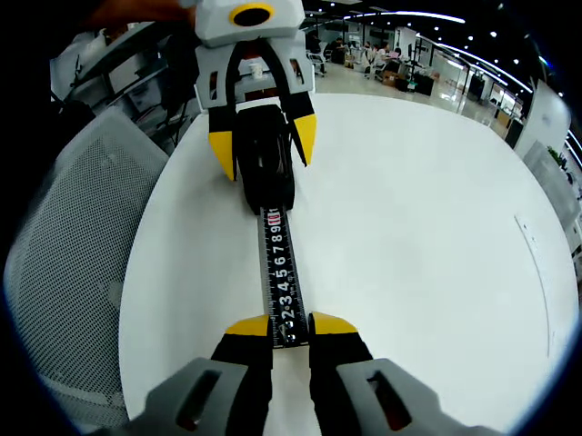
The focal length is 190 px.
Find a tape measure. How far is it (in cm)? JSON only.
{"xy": [284, 300], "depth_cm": 12.0}
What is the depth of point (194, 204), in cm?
20.0
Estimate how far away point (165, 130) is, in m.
1.093
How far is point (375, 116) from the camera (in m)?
0.320
